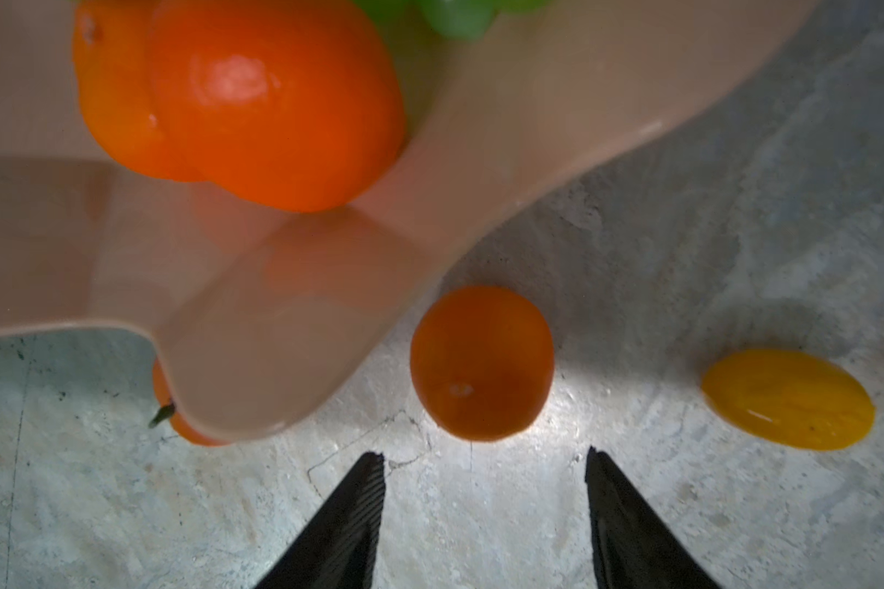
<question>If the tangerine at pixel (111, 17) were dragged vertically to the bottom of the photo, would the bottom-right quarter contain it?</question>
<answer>no</answer>
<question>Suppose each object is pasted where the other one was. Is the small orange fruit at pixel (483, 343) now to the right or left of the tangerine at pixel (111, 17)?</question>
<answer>left</answer>
